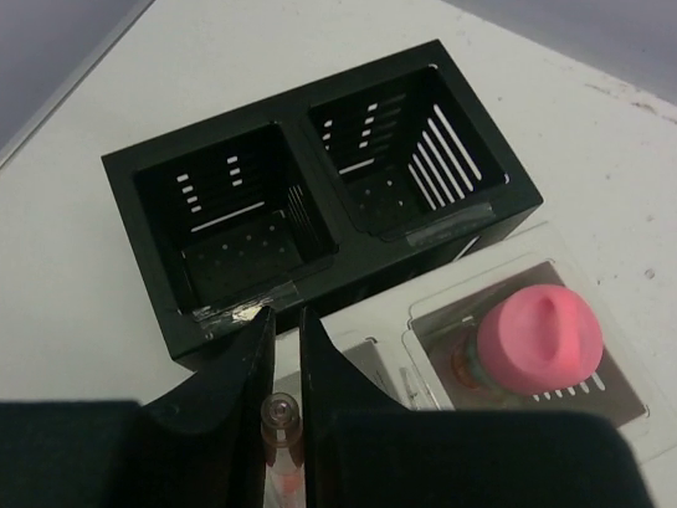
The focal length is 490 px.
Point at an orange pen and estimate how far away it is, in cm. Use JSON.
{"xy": [280, 453], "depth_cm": 10.9}
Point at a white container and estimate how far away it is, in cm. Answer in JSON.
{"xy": [383, 365], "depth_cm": 20.1}
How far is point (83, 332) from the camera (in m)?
0.332
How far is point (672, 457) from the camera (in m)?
0.313
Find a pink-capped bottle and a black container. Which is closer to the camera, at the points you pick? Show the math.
Pink-capped bottle: at (540, 337), depth: about 18.4 cm
Black container: at (314, 211), depth: about 23.5 cm
Depths: 18.4 < 23.5
Closer: pink-capped bottle
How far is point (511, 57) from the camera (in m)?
0.419
